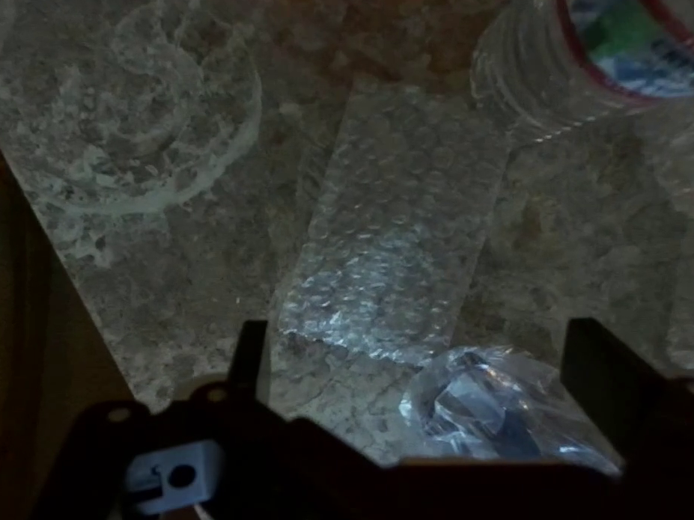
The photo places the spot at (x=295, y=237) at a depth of 26.4 centimeters.
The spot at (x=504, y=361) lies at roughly 24.9 centimeters from the camera.
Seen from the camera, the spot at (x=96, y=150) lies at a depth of 25.4 centimeters.
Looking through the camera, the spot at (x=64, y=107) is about 25.2 centimeters away.
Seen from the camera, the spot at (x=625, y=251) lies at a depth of 27.7 centimeters.
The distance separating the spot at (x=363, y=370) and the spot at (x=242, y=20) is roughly 17.7 centimeters.
